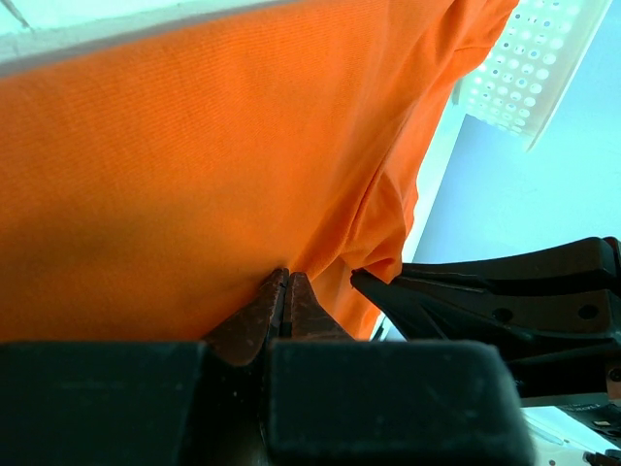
Pulling the white perforated basket at [514, 92] to centre it in the picture: is the trailing edge its left or right side? Right
Suppose a fan blew on the orange cloth at [179, 164] from the side that faces the centre of the picture. Which way would it get pushed, right or left? Left
Suppose the white perforated basket at [514, 92] and a cup placed at the exact middle of the image trade positions. Which way does the cup travel, left or right? Right
